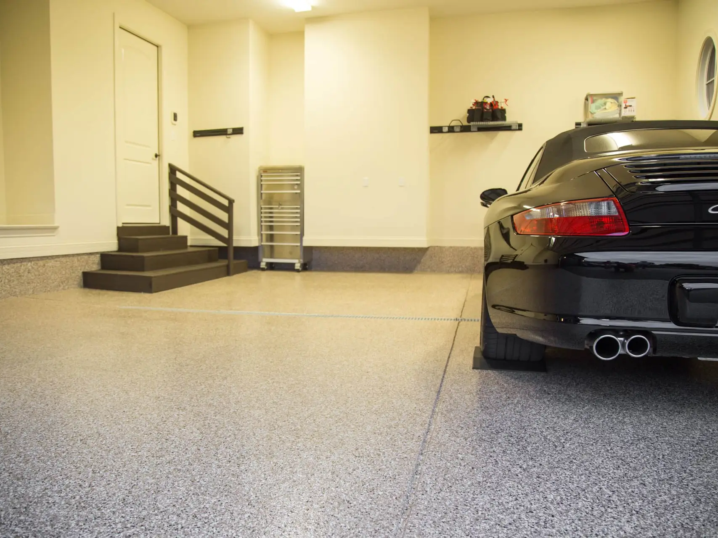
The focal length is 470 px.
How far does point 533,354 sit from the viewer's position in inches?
82.6

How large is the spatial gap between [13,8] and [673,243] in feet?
19.3

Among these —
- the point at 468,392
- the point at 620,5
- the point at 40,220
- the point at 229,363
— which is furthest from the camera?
the point at 620,5

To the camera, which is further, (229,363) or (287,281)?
(287,281)

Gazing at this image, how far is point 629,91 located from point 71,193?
22.1 ft

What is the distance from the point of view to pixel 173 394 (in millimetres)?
1708

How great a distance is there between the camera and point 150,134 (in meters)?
5.95

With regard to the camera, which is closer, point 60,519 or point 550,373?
point 60,519

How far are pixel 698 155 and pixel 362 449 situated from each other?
49.3 inches

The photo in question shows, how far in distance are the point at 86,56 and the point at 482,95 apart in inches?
192

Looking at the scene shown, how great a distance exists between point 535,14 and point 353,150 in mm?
3000

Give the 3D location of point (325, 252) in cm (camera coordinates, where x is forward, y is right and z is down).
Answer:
(687, -50, -24)

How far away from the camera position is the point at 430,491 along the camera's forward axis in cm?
105

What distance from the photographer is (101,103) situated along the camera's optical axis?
16.5 ft

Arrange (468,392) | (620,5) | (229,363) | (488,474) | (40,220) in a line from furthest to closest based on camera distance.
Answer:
(620,5), (40,220), (229,363), (468,392), (488,474)

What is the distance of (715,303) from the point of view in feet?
4.20

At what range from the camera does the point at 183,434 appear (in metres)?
1.35

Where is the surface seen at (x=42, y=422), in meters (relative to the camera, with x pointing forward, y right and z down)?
(1.43, -0.99, 0.48)

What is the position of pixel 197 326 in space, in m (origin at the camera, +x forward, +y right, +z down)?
(2.93, -1.02, 0.36)

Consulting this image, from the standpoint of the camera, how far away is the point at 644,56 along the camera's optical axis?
611cm

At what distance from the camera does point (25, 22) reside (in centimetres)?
446

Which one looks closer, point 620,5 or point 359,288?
point 359,288

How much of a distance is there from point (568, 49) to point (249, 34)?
4.27 m
